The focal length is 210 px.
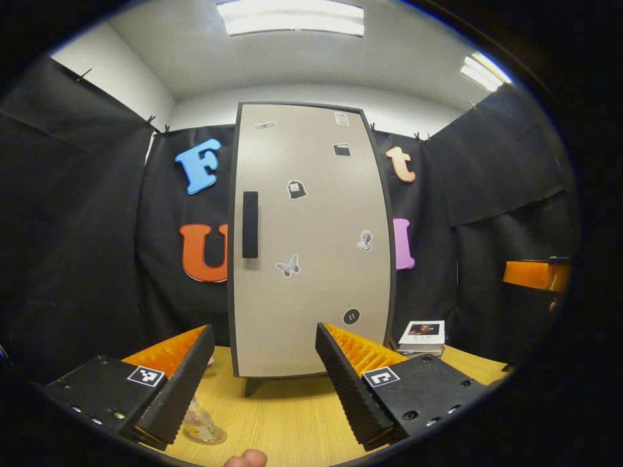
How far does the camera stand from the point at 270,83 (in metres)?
1.522

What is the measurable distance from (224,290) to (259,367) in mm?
502

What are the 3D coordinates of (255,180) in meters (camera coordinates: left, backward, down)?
(0.121, -0.434, -0.134)

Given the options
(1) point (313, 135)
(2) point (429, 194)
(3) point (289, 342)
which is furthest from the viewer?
(2) point (429, 194)

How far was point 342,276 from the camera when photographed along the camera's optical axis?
43.4 cm

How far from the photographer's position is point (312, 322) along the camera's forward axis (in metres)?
0.408

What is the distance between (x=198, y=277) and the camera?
0.786m

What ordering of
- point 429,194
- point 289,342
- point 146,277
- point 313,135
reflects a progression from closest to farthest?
point 289,342 < point 313,135 < point 146,277 < point 429,194

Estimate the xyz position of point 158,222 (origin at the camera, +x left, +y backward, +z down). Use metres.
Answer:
(0.717, -0.790, -0.065)

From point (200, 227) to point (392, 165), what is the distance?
1122mm

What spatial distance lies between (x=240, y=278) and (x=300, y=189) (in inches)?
9.91

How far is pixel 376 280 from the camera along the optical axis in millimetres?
446

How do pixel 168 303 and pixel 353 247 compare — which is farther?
pixel 168 303

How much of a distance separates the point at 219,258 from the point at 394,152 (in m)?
1.194

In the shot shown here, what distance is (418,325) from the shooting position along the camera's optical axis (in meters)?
0.639

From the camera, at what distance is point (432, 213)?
1.080m

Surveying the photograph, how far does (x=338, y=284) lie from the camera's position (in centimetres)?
43.0

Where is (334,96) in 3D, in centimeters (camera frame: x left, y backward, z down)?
(-28.2, -148.9, -139.2)

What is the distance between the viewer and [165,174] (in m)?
0.851

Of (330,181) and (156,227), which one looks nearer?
(330,181)

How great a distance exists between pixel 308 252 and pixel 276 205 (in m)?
0.130

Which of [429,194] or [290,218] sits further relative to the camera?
[429,194]

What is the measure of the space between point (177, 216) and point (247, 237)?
67.5 centimetres
